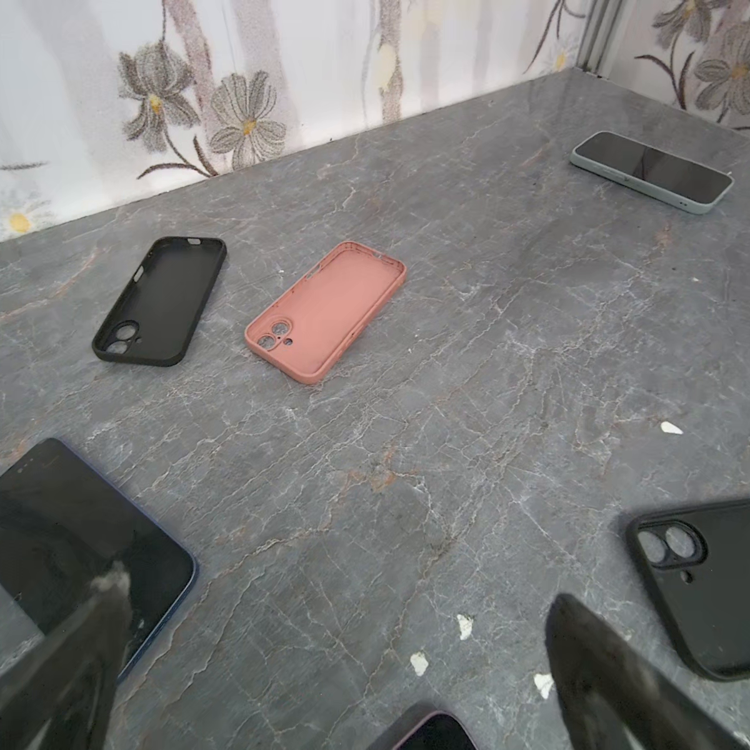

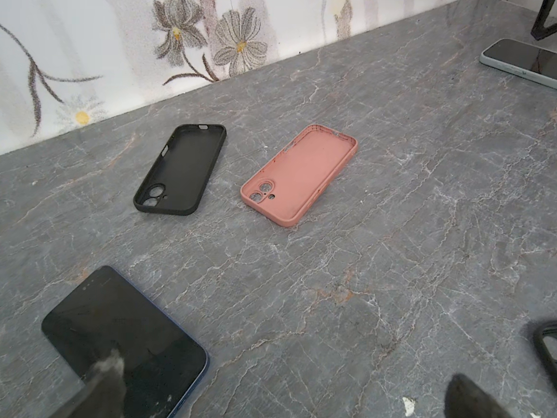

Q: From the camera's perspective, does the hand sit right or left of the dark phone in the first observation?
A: right
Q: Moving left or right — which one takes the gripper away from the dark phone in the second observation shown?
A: right
